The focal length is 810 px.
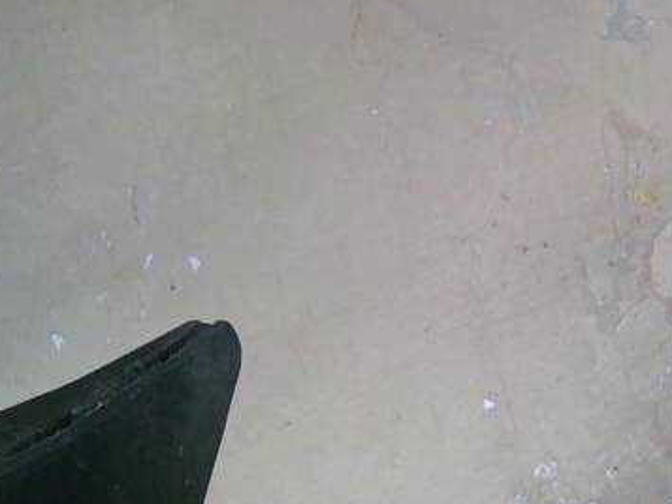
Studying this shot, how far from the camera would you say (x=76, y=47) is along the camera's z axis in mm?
436

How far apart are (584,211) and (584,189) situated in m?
0.01

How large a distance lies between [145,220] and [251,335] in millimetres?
77

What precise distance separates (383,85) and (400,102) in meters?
0.01

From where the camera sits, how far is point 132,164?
0.43 m

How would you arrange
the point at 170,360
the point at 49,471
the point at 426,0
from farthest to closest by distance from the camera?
the point at 426,0, the point at 170,360, the point at 49,471

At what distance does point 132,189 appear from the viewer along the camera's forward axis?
1.404 feet

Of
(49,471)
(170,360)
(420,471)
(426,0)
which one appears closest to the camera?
(49,471)

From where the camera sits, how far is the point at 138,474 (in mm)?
116

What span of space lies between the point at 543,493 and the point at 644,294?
11.9cm

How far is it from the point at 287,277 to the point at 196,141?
0.08 meters

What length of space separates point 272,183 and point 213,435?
290 mm

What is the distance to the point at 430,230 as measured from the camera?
1.404ft

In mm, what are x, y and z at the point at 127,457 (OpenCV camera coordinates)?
(-26, 26, 113)

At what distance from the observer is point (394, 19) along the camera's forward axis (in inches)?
17.38

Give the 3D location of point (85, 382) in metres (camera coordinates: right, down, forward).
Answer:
(-0.033, 0.017, 0.118)

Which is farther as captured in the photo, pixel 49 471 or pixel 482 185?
pixel 482 185

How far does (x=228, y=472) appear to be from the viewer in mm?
412

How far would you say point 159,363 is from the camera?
12.4cm

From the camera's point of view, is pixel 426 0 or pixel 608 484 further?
pixel 426 0

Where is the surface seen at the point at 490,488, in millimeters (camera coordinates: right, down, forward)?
(80, 120, 413)

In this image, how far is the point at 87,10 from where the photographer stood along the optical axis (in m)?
0.44

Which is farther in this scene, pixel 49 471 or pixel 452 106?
pixel 452 106
